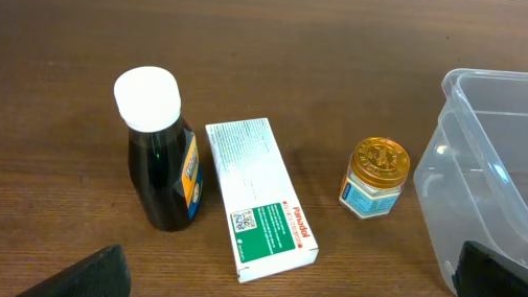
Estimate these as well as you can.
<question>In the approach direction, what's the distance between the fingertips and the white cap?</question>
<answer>~0.092 m</answer>
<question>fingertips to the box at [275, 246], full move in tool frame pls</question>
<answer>left: 0.011 m, down: 0.076 m, forward: 0.087 m</answer>
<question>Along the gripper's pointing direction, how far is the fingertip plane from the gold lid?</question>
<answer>~0.132 m</answer>
